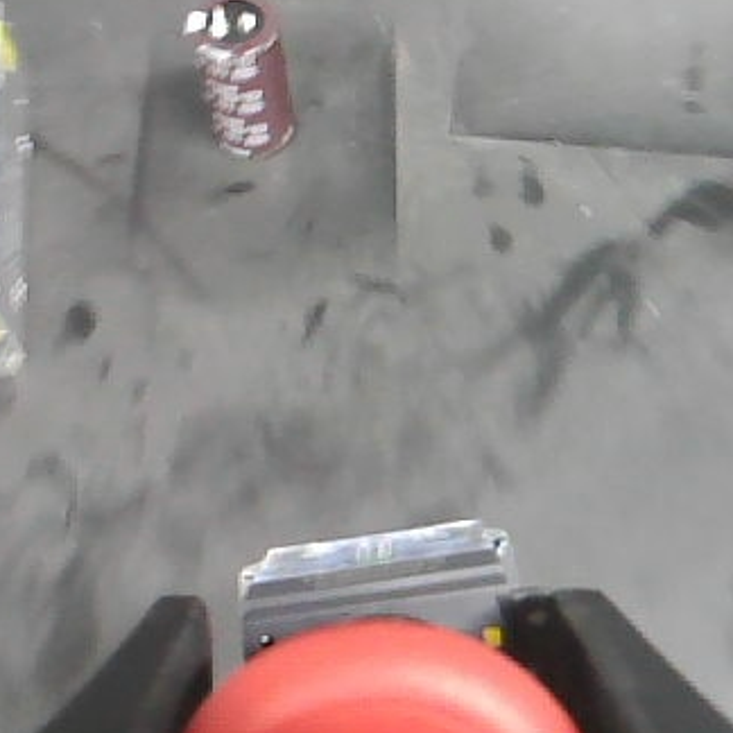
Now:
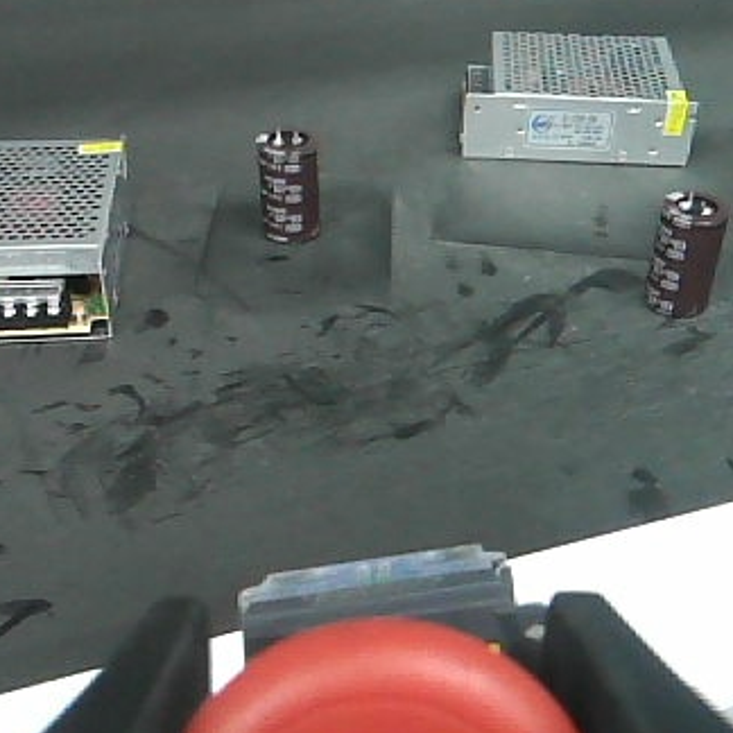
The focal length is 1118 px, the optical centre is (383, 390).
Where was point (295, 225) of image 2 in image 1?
[258, 136]
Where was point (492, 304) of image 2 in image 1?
[538, 266]
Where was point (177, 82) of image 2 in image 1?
out of view
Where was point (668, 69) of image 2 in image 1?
out of view
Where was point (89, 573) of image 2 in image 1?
out of view
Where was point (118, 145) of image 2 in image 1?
out of view
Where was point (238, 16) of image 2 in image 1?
out of view
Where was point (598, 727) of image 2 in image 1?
on the gripper
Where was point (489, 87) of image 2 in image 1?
out of view
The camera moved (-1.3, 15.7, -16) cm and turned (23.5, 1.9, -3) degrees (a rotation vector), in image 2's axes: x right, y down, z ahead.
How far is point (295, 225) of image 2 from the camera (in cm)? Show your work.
Match in image 1: (258, 136)
Lens distortion: small
Corrected for the turn = (258, 136) rotated by (-23.5, -1.9, 3) degrees = (222, 594)
Shift in y = 594 - 225 = 369 px
Pixels from centre = 594 - 390 = 204 px
Depth = (focal length * move down - pixels from centre * move ahead) / shift = (1118 * 15.7 - 204 * (-16)) / 369 = (17552.6 - (-3264)) / 369 = 20816.6 / 369 = 56.4 cm
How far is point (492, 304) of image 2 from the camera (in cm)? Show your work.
Match in image 1: (538, 266)
Lens distortion: small
Corrected for the turn = (538, 266) rotated by (-23.5, -1.9, 3) degrees = (500, 743)
Shift in y = 743 - 304 = 439 px
Pixels from centre = 743 - 390 = 353 px
Depth = (focal length * move down - pixels from centre * move ahead) / shift = (1118 * 15.7 - 353 * (-16)) / 439 = (17552.6 - (-5648)) / 439 = 23200.6 / 439 = 52.8 cm
